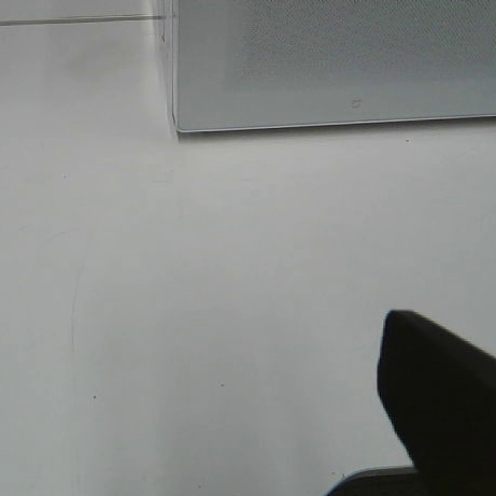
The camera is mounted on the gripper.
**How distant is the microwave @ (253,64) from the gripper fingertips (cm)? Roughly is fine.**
42 cm.

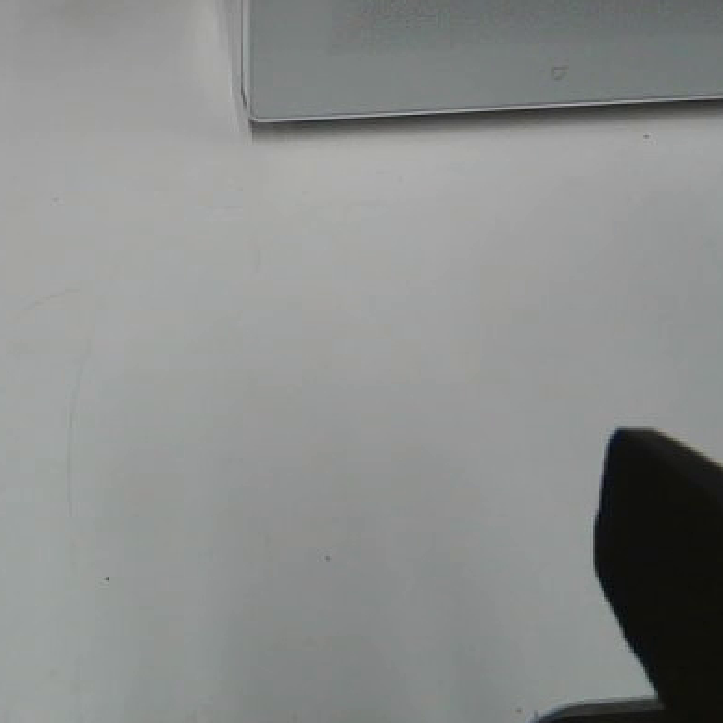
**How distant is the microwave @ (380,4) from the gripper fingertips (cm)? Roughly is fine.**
41 cm.

